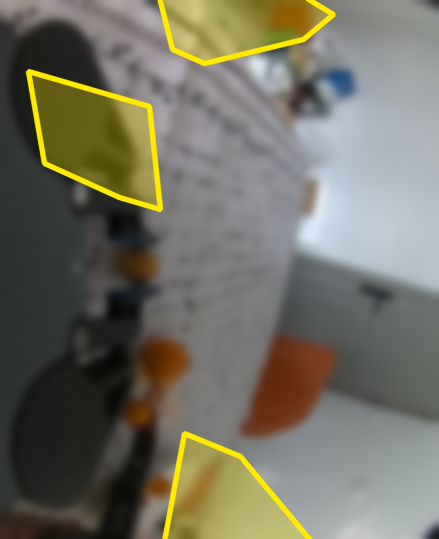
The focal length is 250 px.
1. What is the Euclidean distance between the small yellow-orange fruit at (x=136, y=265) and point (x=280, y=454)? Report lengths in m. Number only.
1.278
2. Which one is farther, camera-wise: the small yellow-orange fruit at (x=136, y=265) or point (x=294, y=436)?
point (x=294, y=436)
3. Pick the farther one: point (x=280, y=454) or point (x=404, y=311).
point (x=404, y=311)
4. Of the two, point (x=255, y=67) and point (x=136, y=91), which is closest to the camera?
point (x=136, y=91)
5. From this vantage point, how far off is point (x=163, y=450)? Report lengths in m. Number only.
0.270
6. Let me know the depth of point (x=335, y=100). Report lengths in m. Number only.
1.281
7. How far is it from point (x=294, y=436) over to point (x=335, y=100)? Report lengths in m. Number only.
2.094
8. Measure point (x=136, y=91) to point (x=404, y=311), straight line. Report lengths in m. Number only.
1.702
